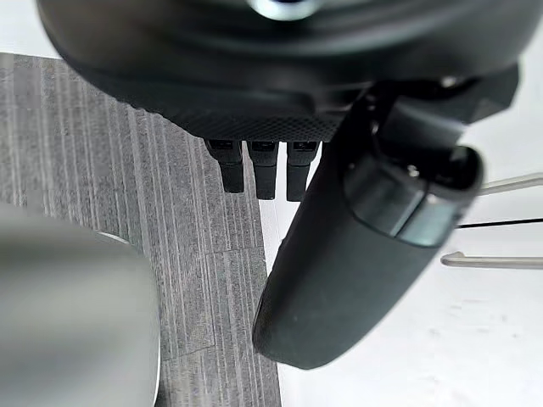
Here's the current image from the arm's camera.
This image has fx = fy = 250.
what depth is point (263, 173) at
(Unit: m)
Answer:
0.142 meters
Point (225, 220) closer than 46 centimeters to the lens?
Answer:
no
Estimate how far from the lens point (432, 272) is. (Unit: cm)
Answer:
29.1 centimeters
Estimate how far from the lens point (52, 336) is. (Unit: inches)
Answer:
4.3 inches
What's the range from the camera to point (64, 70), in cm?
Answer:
54.7 centimeters
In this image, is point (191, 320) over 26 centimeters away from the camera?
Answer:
yes
